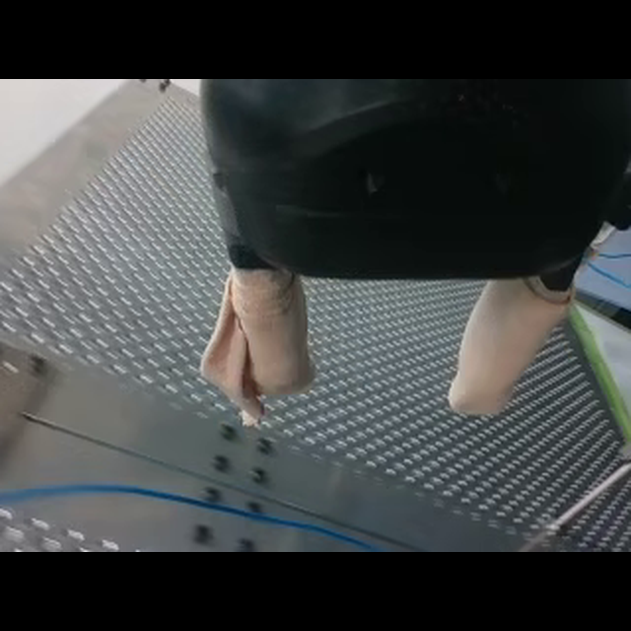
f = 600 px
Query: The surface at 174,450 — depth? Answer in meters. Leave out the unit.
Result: 0.424
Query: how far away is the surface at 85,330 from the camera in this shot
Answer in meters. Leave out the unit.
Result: 0.474
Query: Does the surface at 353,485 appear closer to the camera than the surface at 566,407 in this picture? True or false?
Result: True.
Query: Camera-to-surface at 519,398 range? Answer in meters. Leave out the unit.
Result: 0.723
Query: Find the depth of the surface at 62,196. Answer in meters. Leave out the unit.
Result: 0.594
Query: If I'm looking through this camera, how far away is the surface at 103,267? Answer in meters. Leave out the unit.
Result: 0.543
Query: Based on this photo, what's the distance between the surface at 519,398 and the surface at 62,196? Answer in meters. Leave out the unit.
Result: 0.553
